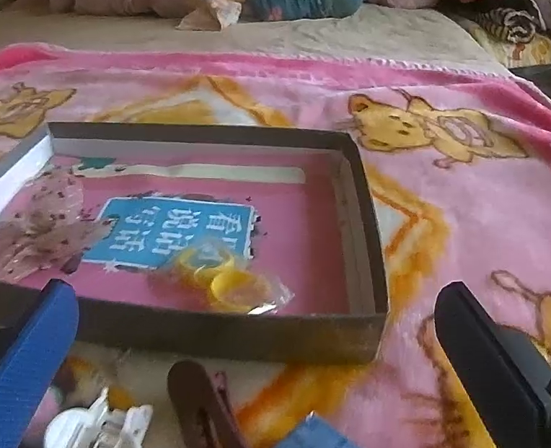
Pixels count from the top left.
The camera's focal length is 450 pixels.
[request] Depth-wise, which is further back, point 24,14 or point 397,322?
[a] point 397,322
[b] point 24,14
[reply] [b]
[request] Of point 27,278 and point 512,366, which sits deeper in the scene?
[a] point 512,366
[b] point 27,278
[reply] [b]
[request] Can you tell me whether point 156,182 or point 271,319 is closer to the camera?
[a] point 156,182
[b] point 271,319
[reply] [b]
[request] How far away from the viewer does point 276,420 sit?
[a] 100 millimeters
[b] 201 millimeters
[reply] [b]
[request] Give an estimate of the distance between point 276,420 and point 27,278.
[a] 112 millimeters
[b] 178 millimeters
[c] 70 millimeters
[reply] [b]
